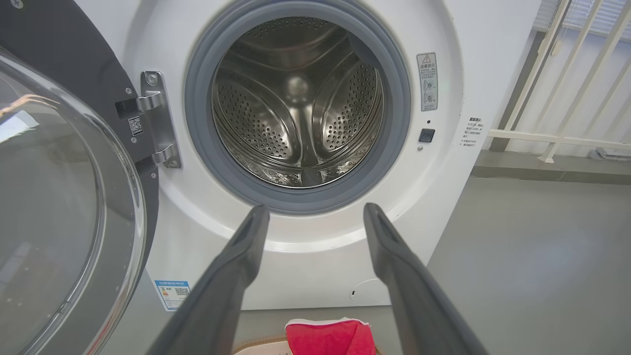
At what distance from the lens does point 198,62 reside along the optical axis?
0.943 ft

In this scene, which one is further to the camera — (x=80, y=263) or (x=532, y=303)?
(x=532, y=303)

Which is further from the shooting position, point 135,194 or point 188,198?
point 188,198

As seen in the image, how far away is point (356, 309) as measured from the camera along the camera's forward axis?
0.556 metres

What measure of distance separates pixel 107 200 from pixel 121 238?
1.62 inches

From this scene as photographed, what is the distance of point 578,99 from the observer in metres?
1.141

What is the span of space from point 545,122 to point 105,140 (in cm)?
178.7

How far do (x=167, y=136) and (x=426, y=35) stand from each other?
14.29 inches

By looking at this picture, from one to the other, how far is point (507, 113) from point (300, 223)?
1386mm

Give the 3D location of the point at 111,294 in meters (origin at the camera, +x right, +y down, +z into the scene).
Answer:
(-0.191, 0.115, 0.212)

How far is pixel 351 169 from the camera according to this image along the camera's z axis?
1.401ft

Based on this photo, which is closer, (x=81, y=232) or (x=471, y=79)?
(x=81, y=232)

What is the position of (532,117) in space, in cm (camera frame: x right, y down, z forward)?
(118.0, -29.2, 126.3)

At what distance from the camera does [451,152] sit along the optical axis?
36.5 centimetres

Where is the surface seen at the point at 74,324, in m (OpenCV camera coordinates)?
(-0.222, 0.141, 0.203)

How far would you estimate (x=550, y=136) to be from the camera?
4.070 feet

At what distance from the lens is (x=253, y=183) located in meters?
0.416

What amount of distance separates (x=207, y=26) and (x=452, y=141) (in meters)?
0.364

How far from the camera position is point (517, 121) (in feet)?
4.178

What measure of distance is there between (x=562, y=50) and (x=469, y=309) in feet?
4.317

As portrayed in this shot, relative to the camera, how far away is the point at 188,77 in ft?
0.968

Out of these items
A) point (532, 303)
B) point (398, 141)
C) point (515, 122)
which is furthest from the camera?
point (515, 122)

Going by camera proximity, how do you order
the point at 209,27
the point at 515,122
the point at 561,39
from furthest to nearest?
1. the point at 515,122
2. the point at 561,39
3. the point at 209,27
